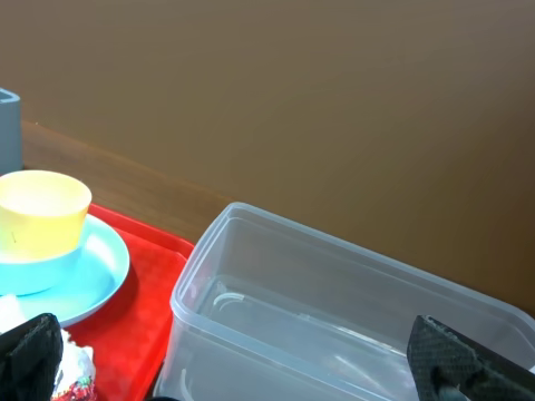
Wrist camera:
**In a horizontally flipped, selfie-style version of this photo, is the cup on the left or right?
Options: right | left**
right

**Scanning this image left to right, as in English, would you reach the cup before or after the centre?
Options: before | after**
before

